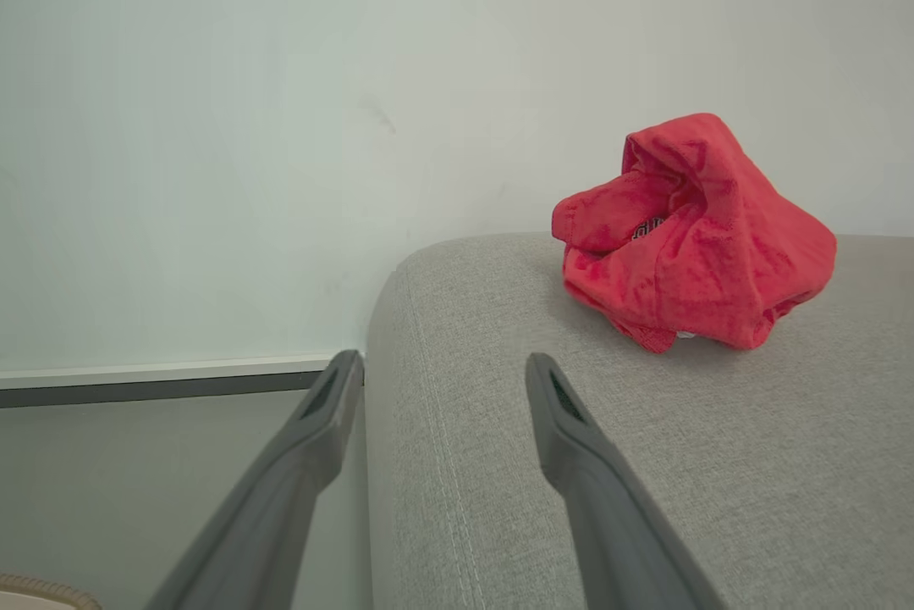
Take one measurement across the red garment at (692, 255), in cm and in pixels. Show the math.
Actual size ≈ 13.2 cm
Edges: (617, 178), (768, 332)
Size in pixels = √((768 − 617)² + (332 − 178)²) = 216 px
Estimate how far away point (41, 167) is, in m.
0.452
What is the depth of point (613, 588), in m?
0.060
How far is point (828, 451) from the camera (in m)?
0.200
